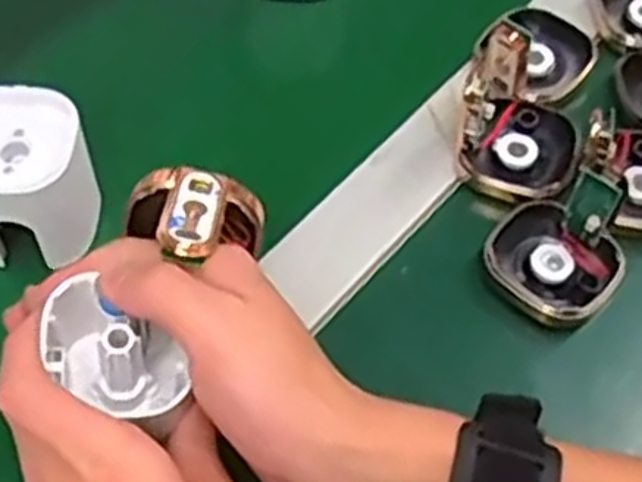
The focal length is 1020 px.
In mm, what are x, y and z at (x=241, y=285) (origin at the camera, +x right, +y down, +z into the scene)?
(-27, 15, 352)

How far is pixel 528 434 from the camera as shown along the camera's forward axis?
34.9 cm

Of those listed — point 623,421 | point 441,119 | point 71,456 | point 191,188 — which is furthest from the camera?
point 441,119

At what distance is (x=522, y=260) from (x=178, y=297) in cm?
18.0

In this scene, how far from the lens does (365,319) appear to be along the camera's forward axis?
1.453 feet

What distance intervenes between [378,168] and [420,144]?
2.6cm

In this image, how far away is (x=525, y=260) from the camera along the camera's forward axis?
458mm

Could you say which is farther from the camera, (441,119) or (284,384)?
(441,119)

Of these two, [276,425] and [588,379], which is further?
[588,379]

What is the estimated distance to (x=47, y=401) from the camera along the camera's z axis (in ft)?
1.10

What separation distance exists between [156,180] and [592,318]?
0.19m

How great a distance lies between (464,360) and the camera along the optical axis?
0.43 m

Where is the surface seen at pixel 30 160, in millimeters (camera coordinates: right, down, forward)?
(-122, -33, 424)

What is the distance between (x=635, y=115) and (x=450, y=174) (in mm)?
95

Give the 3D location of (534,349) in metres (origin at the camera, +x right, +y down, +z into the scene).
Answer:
(0.089, 0.045, 0.435)

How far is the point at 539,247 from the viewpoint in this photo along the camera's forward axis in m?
0.46

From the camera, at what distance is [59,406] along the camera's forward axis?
0.34 m

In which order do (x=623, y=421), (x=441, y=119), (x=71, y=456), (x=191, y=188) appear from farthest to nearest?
1. (x=441, y=119)
2. (x=623, y=421)
3. (x=191, y=188)
4. (x=71, y=456)

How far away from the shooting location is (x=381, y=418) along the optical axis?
1.147 ft

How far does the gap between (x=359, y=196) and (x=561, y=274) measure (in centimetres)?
9.6

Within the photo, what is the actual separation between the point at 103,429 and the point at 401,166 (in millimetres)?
207

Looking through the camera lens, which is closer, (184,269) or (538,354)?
(184,269)

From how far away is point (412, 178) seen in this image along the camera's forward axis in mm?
479
